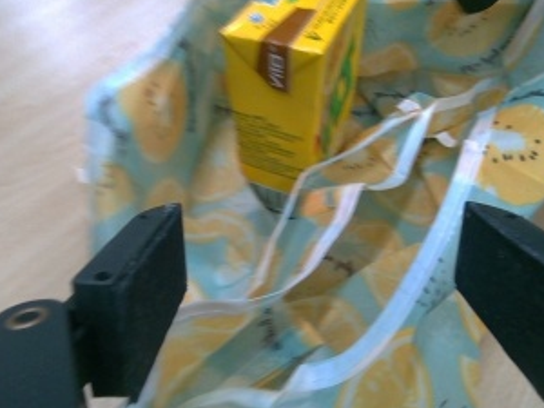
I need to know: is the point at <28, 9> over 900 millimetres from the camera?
No.
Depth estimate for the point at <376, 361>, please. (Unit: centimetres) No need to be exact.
14 centimetres.
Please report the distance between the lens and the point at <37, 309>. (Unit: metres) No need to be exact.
0.06 metres.
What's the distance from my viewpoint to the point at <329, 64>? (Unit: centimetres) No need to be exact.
15 centimetres.
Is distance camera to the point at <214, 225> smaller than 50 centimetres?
Yes.
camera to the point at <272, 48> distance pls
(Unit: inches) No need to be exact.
5 inches.
